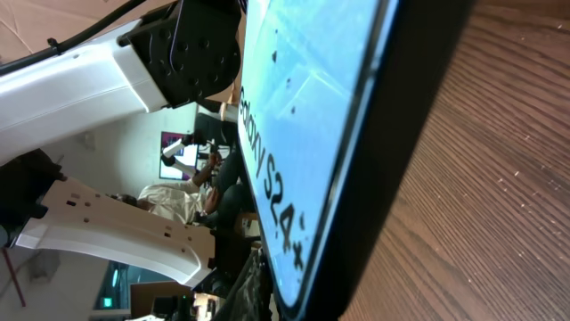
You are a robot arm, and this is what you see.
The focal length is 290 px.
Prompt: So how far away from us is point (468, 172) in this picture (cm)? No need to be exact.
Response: 21

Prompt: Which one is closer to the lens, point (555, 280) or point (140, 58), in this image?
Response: point (555, 280)

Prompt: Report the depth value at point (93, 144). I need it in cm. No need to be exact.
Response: 382

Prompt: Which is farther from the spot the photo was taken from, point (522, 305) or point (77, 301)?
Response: point (77, 301)

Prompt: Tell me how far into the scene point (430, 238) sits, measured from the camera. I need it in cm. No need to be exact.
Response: 24

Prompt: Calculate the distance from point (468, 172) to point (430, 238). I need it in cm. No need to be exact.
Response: 6

